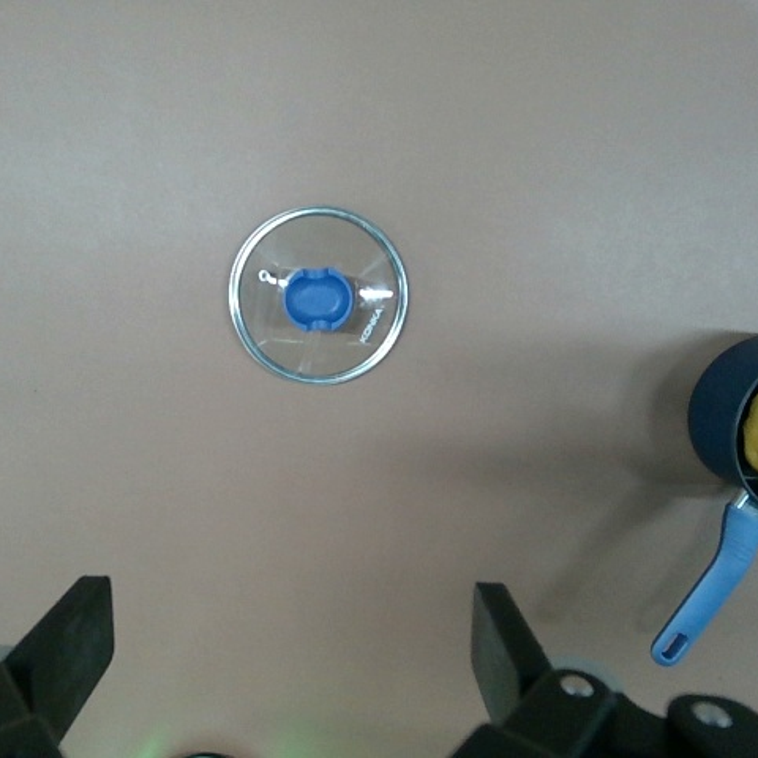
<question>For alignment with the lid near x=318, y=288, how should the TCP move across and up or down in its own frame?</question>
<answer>left by 2 mm, up by 115 mm</answer>
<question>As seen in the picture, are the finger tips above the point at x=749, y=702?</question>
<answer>yes</answer>
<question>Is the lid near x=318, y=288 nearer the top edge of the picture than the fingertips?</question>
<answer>yes</answer>
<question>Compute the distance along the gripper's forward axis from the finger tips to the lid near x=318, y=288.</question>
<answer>~388 mm</answer>
